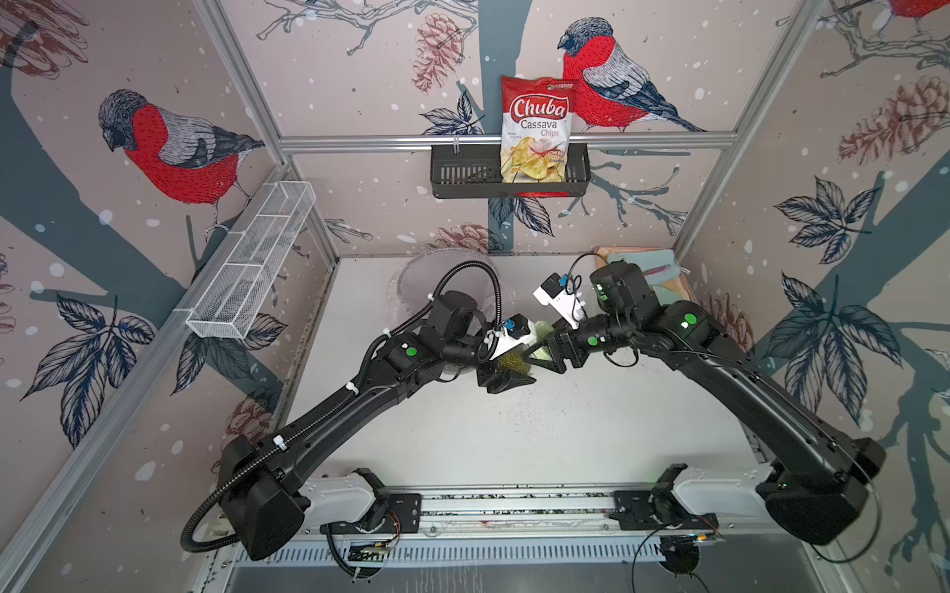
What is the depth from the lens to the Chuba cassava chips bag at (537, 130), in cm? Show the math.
Edge pixels: (535, 183), (539, 77)
True size ≈ 24.7 cm
Size in pixels = √((539 - 535)² + (183 - 77)²) = 106 px
Focal length ≈ 360 px
Distance from the camera = focal length · true size / size in pixels = 360 · 24.7 / 106 = 83.9 cm
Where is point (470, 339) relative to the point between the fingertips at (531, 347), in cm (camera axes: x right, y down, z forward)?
-10.8, -1.9, -3.6
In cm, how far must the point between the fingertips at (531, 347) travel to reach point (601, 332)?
14.5
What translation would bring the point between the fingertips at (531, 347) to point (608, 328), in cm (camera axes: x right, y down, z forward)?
10.8, -4.5, -9.9
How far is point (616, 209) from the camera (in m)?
1.170
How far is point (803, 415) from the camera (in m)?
0.410
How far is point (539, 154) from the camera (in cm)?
89.5
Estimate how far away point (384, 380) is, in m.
0.496
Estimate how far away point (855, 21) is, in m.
0.669
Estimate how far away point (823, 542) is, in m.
0.411
